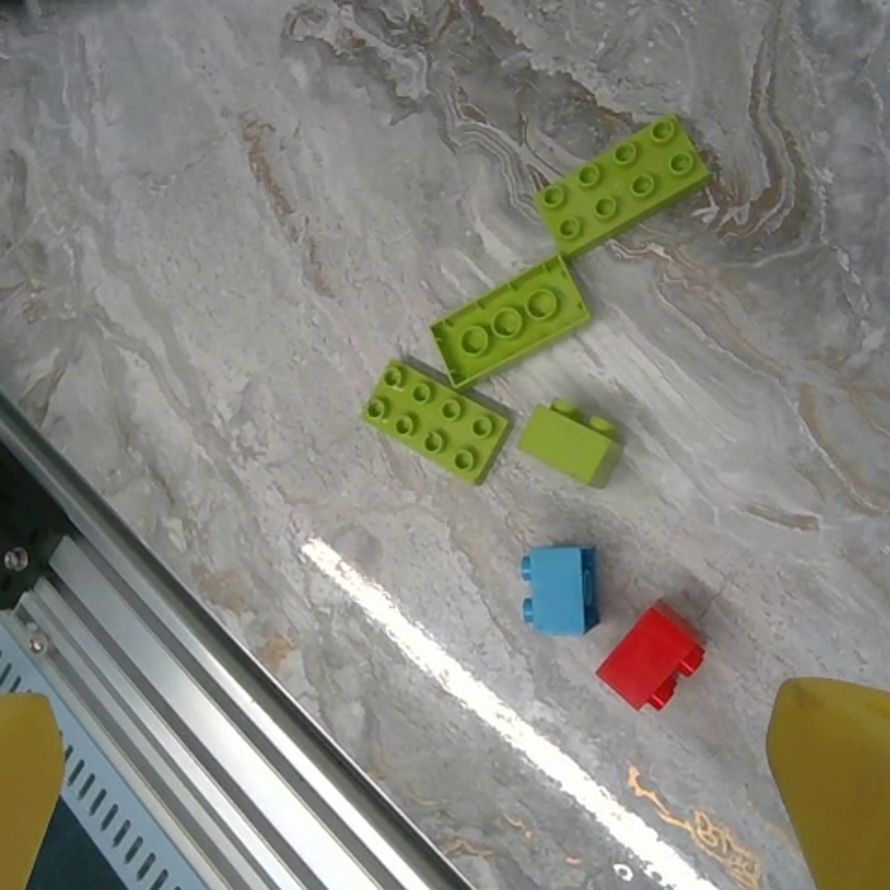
With respect to the gripper, is the aluminium rail at [184, 614] located on the left or on the right?
left
Teleop check — nudging the hand 0.1 m forward, would it still be short of the aluminium rail at [184, 614]? (Y/N)
Y
